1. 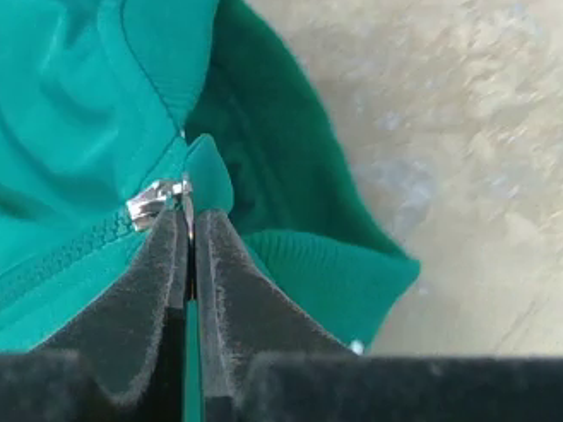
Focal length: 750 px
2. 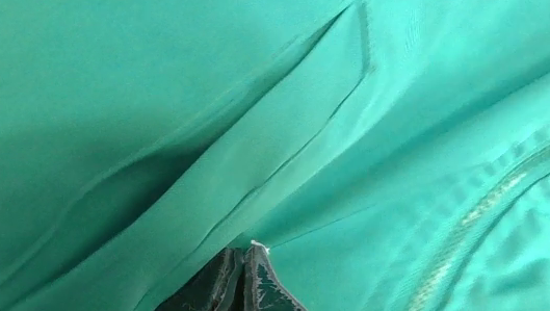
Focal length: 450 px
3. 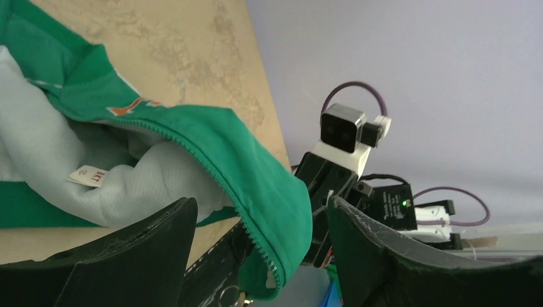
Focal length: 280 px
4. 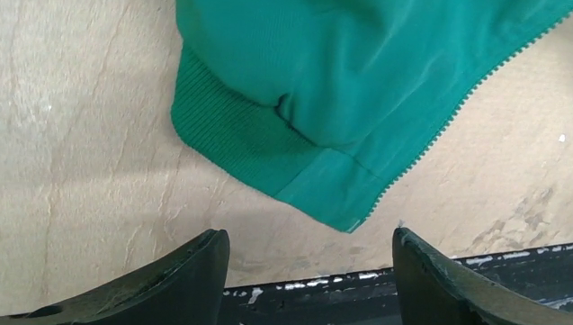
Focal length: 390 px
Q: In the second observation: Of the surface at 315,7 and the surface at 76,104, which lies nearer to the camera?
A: the surface at 76,104
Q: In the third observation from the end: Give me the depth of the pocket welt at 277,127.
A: 14.9 cm
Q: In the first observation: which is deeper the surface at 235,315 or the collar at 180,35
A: the collar at 180,35
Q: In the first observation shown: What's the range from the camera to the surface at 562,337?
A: 28.5 cm
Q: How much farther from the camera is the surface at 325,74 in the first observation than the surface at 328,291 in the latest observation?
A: 6.2 cm
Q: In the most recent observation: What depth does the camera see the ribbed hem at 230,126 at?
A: 17.2 cm
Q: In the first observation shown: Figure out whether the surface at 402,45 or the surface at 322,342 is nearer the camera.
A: the surface at 322,342
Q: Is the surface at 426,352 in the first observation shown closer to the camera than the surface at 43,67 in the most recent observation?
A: nope
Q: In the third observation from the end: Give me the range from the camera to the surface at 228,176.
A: 14.2 cm
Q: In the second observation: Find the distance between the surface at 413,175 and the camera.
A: 19.0 cm
